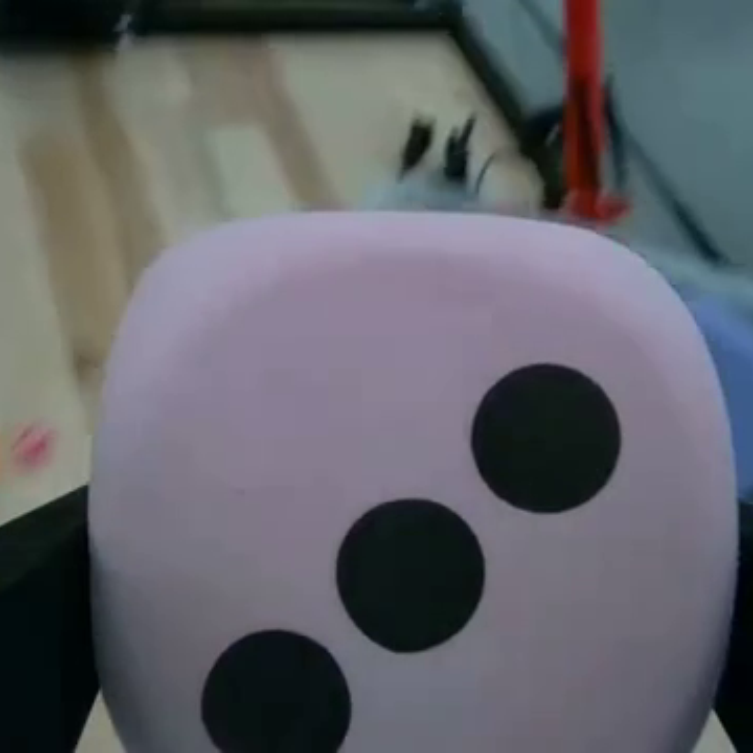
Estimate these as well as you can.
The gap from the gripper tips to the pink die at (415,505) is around 32 mm.
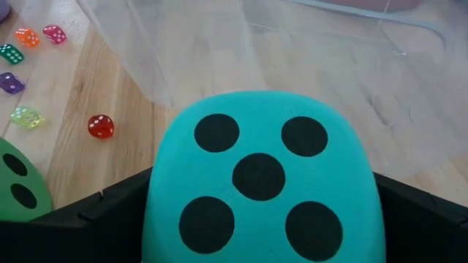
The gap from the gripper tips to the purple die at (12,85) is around 239 mm.
